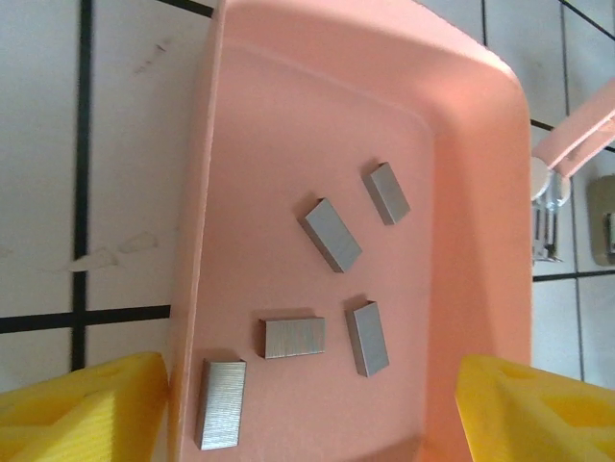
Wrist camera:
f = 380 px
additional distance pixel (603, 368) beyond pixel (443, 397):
11.1 cm
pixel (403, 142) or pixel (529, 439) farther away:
pixel (403, 142)
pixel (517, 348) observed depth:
15.0 cm
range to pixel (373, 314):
15.6 cm
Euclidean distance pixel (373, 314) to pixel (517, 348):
5.8 cm
